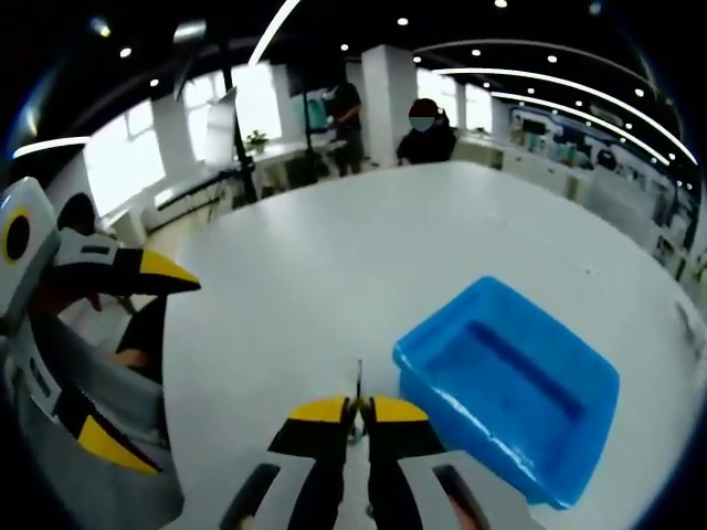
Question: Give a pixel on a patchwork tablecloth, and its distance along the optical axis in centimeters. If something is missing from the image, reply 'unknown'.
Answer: unknown

Question: What distance is there between pixel (446, 359) and pixel (526, 201)?
Answer: 57.9 centimetres

Question: Where in the image do you see a tape measure, and how far from the camera (in centimeters)? If something is missing from the image, reply 'unknown'.
Answer: unknown

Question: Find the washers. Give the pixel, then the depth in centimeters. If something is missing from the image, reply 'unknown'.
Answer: unknown

Question: I need the actual distance from pixel (336, 154) to pixel (423, 166), not the on-screen one.
Answer: 155.4 centimetres

Question: Estimate depth: the blue container. If something is missing from the image, reply 'unknown'.
Answer: 17.5 centimetres

